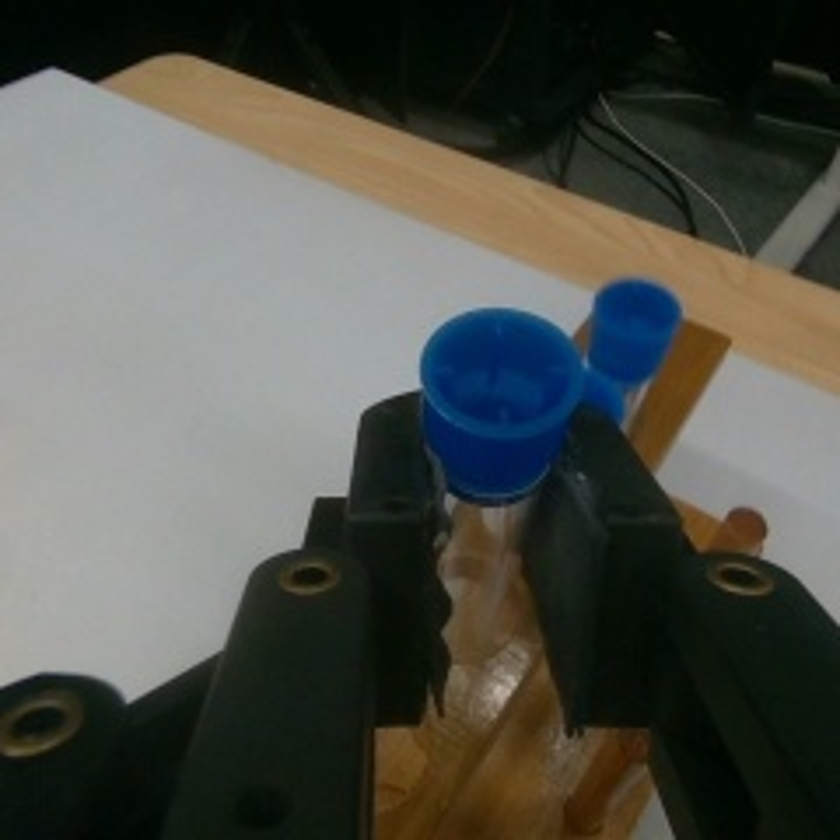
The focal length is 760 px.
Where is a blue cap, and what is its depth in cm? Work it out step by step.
Position in the image: (502, 362)
Endpoints: (502, 309), (502, 502)
Span in the image = 502 - 309 = 193 px
True span ≈ 2.2 cm
Depth = focal length · true span / span in the image = 760 · 2.2 / 193 = 8.7 cm
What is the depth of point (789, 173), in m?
1.581
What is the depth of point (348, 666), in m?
0.058
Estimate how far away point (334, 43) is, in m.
1.445
